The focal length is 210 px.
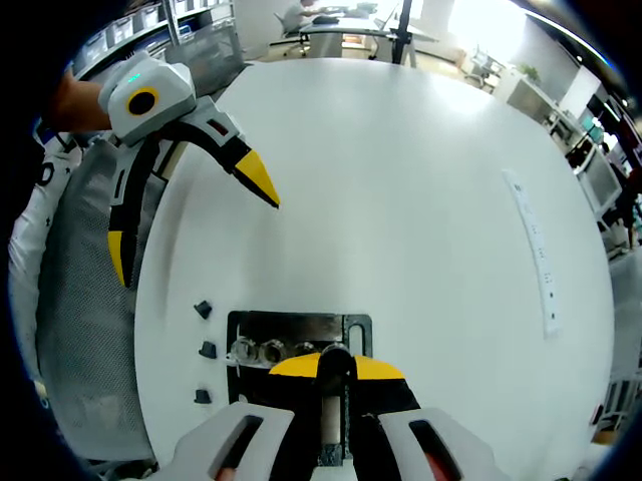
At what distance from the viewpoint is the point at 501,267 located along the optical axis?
0.713 ft

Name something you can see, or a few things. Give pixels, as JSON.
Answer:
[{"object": "dark stopper", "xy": [334, 359]}]

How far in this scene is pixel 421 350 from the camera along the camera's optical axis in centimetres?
18.5

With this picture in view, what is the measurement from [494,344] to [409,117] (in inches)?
14.95

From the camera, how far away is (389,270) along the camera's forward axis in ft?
0.70

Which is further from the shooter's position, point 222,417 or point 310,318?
point 310,318

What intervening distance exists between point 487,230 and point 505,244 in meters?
0.04

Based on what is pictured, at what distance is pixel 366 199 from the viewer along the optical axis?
240 mm

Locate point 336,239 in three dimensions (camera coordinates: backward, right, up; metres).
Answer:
(-0.222, 0.005, 0.017)

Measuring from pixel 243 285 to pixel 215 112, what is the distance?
6.69 inches

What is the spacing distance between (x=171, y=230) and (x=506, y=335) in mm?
452

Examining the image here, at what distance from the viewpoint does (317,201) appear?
9.35 inches

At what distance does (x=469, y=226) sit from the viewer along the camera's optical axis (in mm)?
234

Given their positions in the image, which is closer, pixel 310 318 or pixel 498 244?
pixel 310 318

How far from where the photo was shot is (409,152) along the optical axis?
27.3 cm

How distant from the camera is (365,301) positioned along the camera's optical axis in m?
0.20

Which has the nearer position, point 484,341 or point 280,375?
point 280,375

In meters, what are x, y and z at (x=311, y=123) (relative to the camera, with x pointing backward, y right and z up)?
(-0.288, -0.033, 0.208)
